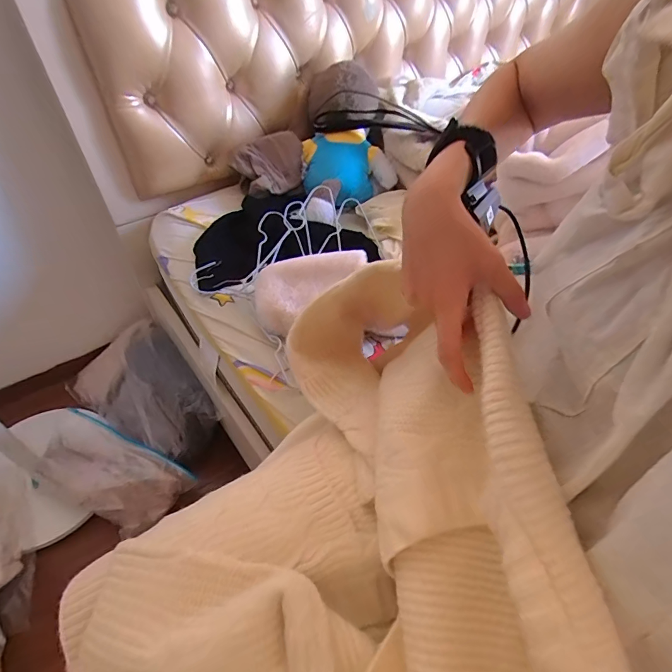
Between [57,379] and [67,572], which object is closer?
[67,572]

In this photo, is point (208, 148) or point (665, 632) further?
point (208, 148)

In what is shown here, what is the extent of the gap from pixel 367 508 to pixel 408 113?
79.4 cm

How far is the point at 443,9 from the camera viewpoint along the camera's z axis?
1035 mm

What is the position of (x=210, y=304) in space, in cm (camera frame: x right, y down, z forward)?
(-21.2, -5.4, 67.4)

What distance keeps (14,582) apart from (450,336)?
99.5 cm

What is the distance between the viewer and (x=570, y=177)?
57.9 centimetres

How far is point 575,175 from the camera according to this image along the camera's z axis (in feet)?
1.89

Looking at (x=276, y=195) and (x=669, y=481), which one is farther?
(x=276, y=195)

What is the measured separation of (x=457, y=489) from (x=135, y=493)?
78.8 cm

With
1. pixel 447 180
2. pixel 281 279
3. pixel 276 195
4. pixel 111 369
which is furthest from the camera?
pixel 111 369

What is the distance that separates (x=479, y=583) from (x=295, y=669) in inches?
6.04

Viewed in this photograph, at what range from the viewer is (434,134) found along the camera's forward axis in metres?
0.79

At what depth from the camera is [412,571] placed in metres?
0.30

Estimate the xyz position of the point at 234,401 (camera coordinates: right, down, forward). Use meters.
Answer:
(-0.183, 0.118, 0.720)

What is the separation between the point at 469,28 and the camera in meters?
1.11

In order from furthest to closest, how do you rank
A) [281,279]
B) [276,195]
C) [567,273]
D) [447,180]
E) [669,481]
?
1. [276,195]
2. [281,279]
3. [447,180]
4. [567,273]
5. [669,481]

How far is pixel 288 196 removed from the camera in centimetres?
83.5

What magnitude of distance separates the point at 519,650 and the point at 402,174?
78.5 centimetres

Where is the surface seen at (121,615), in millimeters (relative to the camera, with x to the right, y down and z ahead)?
(-181, 235, 337)

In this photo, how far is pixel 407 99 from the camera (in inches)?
35.39

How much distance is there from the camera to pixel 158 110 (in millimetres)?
770

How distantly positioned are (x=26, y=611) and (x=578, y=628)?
1.02m
